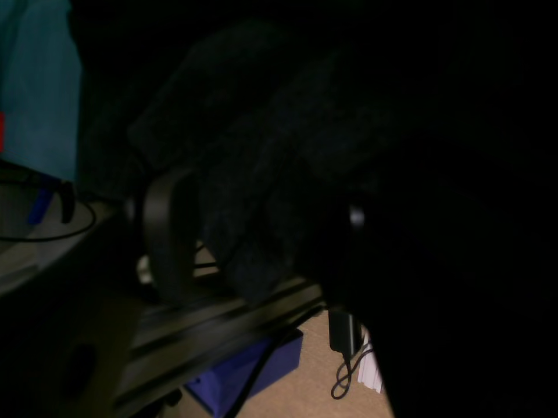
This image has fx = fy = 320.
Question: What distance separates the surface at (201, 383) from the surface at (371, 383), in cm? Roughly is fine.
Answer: About 68 cm, straight-line.

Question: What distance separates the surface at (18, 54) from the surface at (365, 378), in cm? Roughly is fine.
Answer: About 95 cm, straight-line.

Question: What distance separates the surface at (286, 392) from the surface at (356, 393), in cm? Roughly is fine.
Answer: About 25 cm, straight-line.

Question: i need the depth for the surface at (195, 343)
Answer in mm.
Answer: Approximately 252 mm.

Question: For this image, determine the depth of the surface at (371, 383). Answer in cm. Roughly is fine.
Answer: Looks like 82 cm.

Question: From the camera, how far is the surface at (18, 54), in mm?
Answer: Somewhere near 369 mm.

